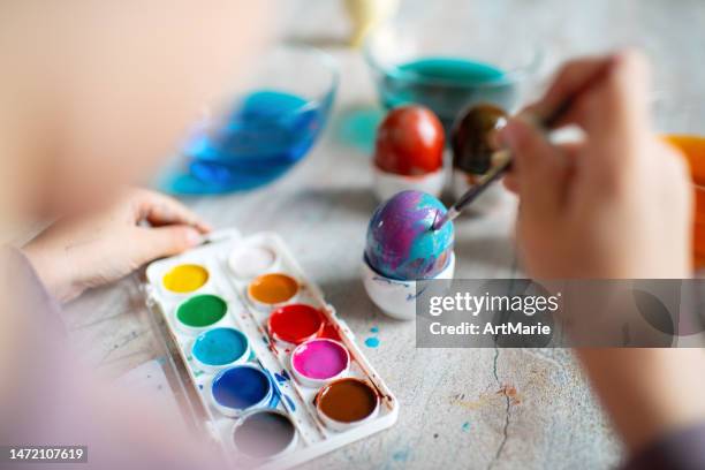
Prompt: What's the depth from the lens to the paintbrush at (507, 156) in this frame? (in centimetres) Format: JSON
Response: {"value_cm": 46.3}

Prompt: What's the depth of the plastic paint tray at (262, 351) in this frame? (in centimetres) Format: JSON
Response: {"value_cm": 52.2}

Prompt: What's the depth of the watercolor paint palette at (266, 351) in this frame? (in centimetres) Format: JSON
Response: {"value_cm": 52.2}

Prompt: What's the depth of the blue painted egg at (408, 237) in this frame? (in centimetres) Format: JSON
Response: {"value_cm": 52.0}

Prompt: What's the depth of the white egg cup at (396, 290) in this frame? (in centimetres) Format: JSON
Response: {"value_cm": 53.4}

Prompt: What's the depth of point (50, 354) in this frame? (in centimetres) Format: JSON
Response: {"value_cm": 44.7}

